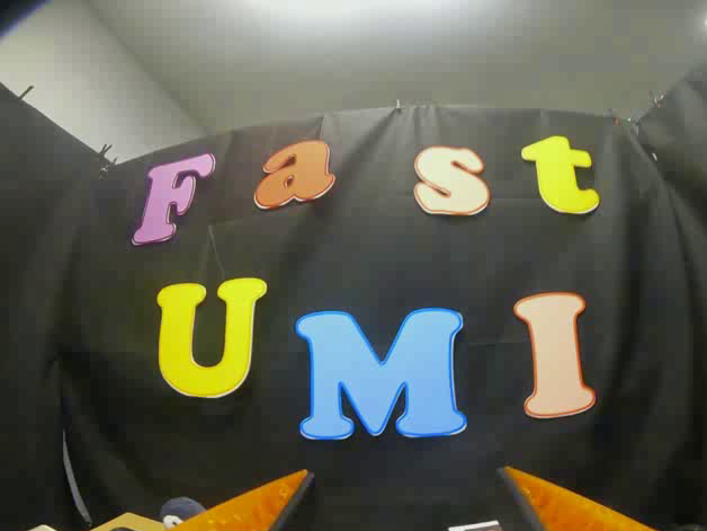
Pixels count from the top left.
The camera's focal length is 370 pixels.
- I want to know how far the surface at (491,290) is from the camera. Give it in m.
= 0.748
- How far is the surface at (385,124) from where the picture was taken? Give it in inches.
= 40.5
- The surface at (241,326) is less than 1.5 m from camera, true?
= Yes.
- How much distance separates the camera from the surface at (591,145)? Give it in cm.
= 87.0
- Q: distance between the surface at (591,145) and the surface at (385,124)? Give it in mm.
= 605
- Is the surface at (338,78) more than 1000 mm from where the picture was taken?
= Yes.
